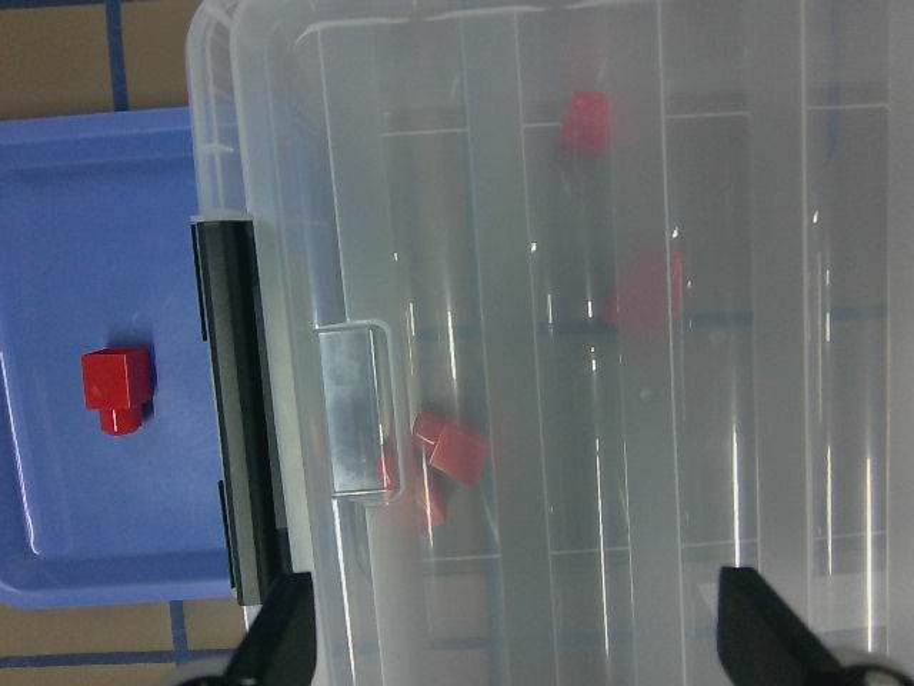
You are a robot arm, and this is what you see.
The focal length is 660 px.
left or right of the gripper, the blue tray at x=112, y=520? Left, I think.
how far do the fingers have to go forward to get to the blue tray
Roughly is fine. 311 millimeters from the fingertips.
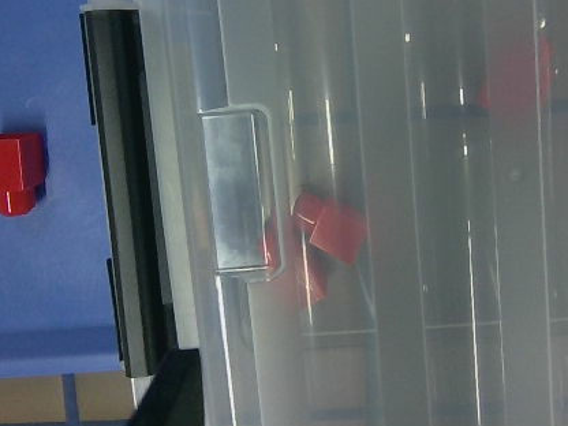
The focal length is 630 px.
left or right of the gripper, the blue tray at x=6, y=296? Left, I think.
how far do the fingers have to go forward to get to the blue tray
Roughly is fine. 311 millimeters from the fingertips.
